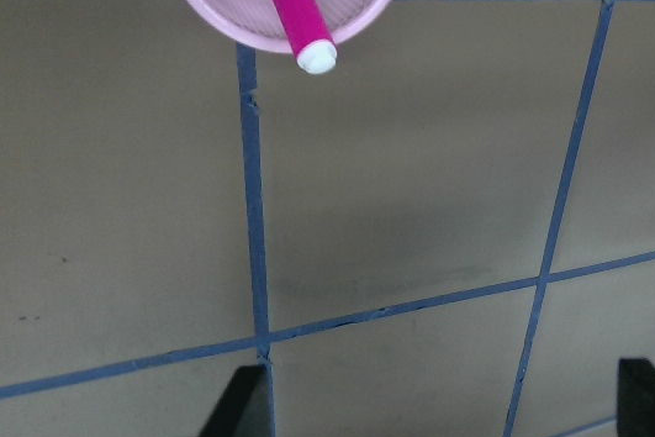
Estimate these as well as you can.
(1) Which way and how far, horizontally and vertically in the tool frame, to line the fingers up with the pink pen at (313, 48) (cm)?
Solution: It's 4 centimetres left and 9 centimetres up in the gripper's frame.
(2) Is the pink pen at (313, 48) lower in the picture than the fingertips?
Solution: No.
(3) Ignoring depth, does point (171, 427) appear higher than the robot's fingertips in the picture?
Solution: No.
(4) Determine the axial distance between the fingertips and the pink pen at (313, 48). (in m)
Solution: Roughly 0.06 metres ahead of the tips.
